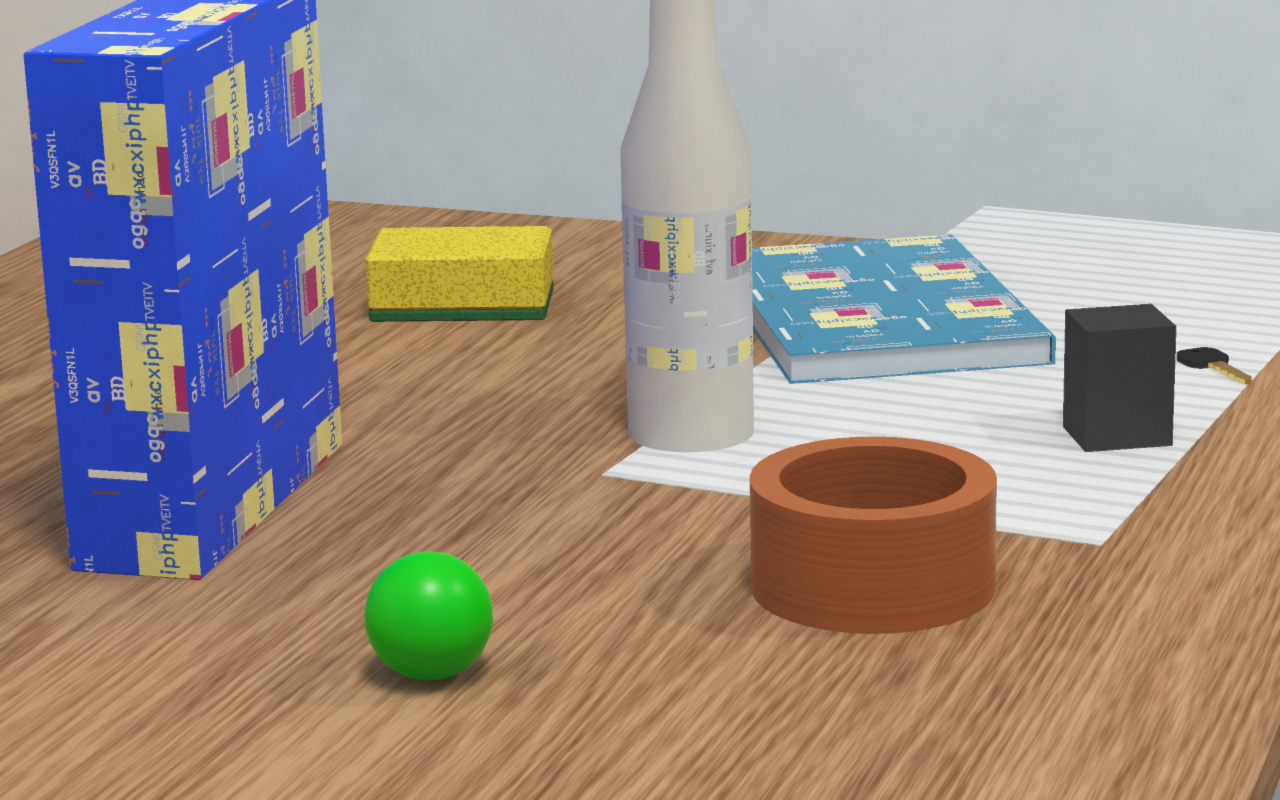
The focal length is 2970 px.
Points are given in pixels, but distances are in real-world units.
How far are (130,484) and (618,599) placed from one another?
8.28 inches

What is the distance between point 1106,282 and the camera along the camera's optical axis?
1.636 m

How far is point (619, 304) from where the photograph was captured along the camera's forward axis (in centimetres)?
162.2

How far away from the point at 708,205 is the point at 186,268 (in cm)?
25.8

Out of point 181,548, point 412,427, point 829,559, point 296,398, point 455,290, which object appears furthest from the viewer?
point 455,290

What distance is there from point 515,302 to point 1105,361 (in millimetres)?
367

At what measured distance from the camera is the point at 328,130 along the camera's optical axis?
6.957 ft

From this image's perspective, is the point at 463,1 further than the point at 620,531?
Yes

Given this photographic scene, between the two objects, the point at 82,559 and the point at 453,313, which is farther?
the point at 453,313

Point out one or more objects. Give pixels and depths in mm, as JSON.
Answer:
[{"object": "ball", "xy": [428, 615], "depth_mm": 1115}, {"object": "sponge", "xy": [460, 274], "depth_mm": 1590}]

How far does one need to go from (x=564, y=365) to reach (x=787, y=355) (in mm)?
117

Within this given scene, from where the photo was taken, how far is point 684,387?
1.375 m

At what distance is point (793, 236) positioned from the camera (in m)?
1.747

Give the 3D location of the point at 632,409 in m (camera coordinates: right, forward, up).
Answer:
(-0.004, 1.397, -0.004)

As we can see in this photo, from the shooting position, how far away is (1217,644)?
45.53 inches

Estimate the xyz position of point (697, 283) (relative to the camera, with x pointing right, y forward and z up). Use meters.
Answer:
(0.026, 1.360, 0.053)

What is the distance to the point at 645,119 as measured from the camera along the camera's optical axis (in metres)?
1.350

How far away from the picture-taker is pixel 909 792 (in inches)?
40.92
